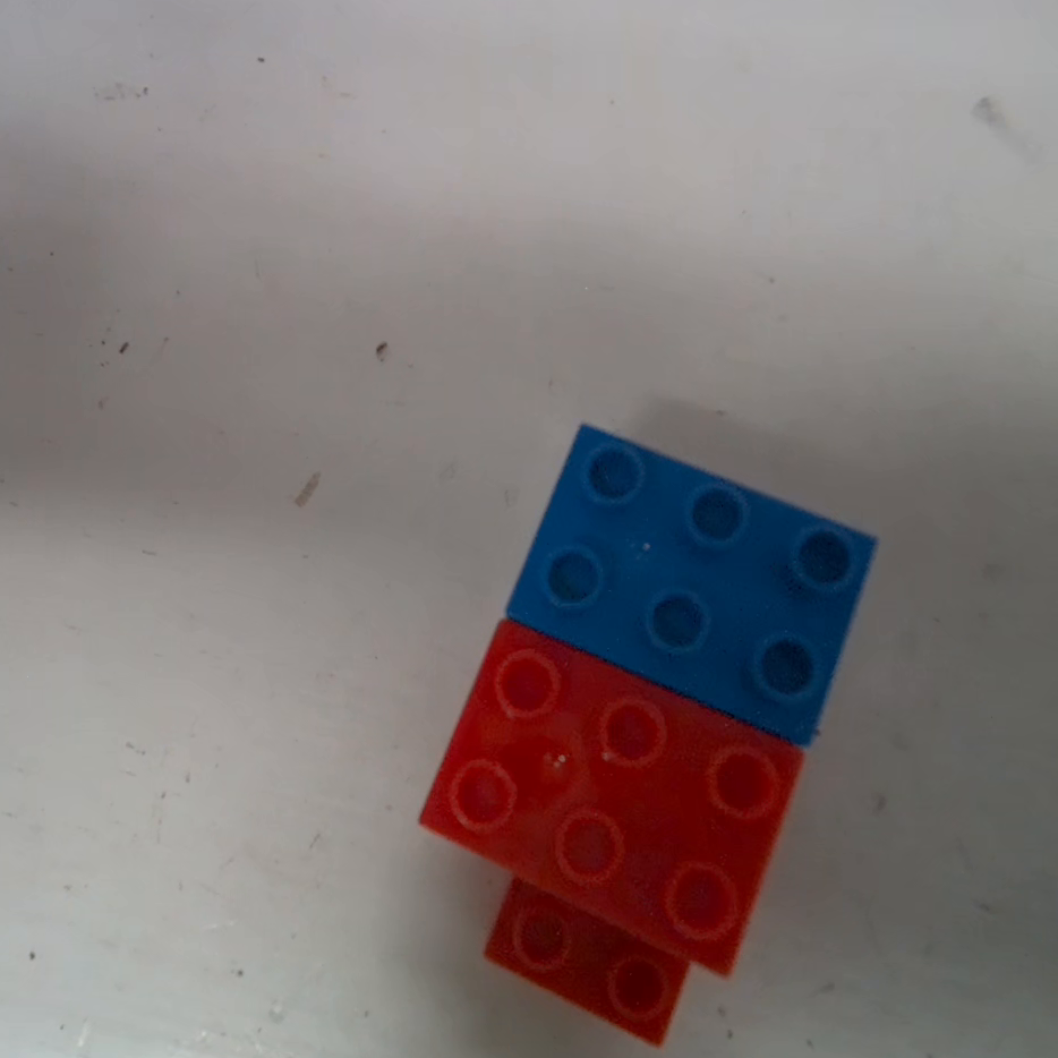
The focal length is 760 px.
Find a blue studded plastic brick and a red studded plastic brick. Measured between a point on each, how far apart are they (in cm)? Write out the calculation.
Blue studded plastic brick: at (697, 581), depth ≈ 11.0 cm
Red studded plastic brick: at (614, 788), depth ≈ 10.8 cm
Gap in the image plane ≈ 3.0 cm
Depth gap = 11.0 - 10.8 = 0.2 cm
Straight-line distance = sqrt(gap in the image plane^2 + depth gap^2) = sqrt(3.0^2 + 0.2^2) = 3.0 cm
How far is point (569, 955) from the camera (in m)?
0.124
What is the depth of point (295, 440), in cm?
14.6
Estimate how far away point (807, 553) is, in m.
0.109
